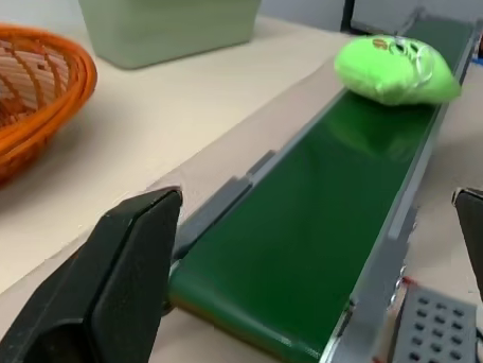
Do you know how wide the lime-green toy is? Answer: 5.5 centimeters.
Tell me the actual length of the lime-green toy. Answer: 9.3 centimeters.
